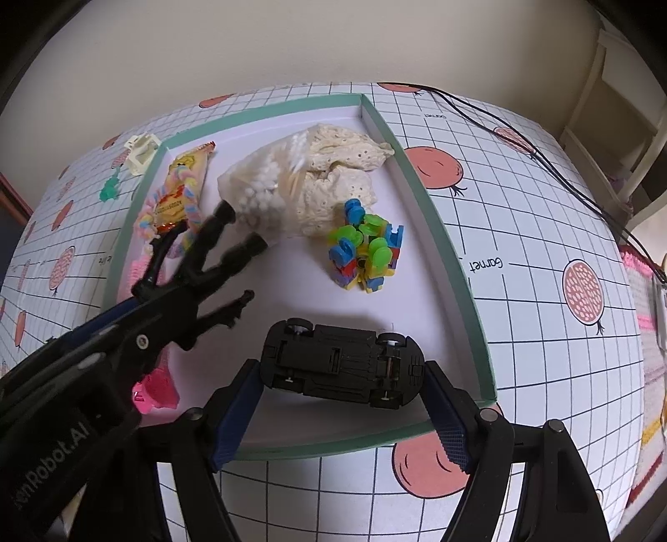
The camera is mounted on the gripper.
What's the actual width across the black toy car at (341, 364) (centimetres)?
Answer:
approx. 3.3 cm
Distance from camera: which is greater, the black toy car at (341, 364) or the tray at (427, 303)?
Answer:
the tray
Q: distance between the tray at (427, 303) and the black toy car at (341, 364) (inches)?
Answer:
approx. 2.6 in
